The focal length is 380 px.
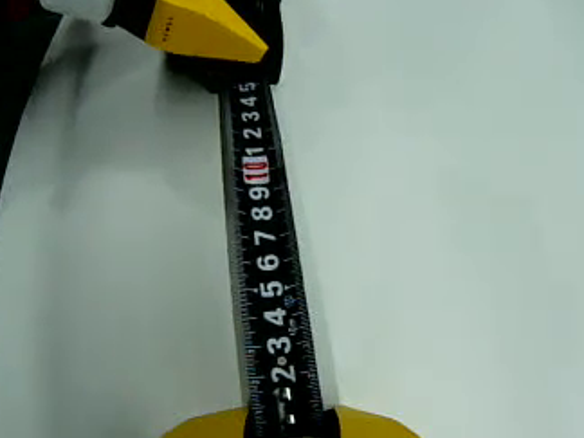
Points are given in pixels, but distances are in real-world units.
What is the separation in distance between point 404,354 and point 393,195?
66 mm

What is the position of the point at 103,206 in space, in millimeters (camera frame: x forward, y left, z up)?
(167, 90, 6)

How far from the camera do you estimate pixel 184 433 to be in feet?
0.28

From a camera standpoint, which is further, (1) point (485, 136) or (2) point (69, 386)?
(1) point (485, 136)

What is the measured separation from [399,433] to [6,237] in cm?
20.3

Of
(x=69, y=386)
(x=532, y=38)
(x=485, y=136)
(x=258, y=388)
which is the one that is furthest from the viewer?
(x=532, y=38)

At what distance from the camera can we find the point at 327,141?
0.565ft

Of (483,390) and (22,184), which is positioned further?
(22,184)

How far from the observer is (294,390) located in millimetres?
109

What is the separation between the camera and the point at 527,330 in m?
0.13

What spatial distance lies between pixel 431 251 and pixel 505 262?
3.5cm

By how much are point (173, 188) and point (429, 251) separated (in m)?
0.12

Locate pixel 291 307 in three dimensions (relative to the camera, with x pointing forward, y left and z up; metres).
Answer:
(0.120, 0.000, -0.028)

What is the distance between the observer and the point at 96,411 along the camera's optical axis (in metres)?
0.13

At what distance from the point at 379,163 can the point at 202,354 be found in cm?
11.0

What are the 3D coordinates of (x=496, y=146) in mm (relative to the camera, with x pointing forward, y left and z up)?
(166, -100, 35)

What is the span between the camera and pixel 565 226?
0.485 ft

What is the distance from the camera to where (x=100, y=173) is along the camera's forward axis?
174mm

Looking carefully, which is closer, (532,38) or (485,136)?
(485,136)

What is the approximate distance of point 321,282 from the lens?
147 millimetres

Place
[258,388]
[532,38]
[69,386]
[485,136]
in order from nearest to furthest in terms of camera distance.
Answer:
[258,388]
[69,386]
[485,136]
[532,38]

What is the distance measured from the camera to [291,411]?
0.11 meters

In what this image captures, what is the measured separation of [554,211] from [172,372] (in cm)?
18.3
